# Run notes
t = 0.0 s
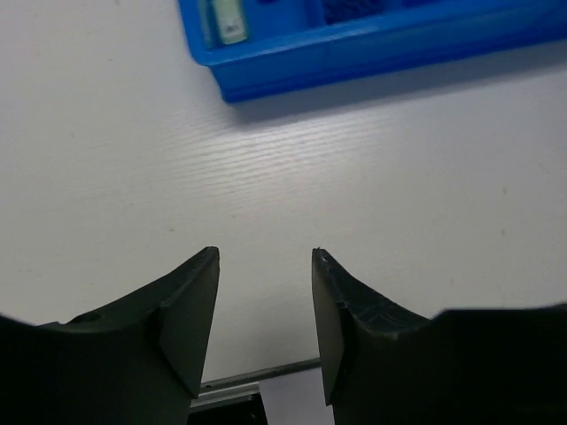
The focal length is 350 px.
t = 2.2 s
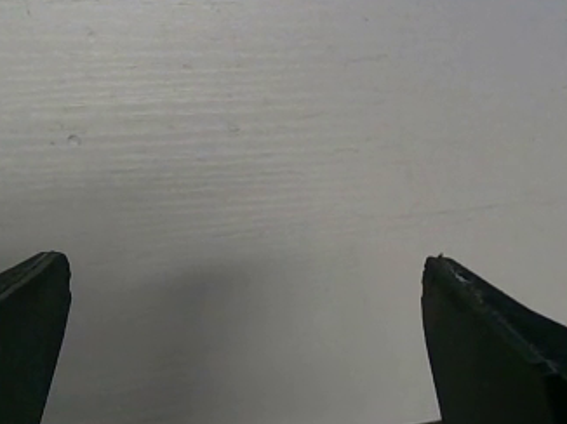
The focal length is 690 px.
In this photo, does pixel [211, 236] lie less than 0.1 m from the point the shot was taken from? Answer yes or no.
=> no
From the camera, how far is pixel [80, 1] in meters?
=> around 0.215 m
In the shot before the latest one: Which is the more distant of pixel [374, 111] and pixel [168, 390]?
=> pixel [374, 111]
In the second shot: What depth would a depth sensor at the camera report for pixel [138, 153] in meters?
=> around 0.233 m
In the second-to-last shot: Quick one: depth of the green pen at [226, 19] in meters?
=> around 0.286 m
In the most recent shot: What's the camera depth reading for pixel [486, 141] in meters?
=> around 0.267 m
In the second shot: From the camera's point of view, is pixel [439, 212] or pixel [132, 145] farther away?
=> pixel [439, 212]
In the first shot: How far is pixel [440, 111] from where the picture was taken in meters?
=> around 0.296 m
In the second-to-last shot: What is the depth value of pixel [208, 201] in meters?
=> around 0.301 m
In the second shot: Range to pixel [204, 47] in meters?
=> around 0.229 m
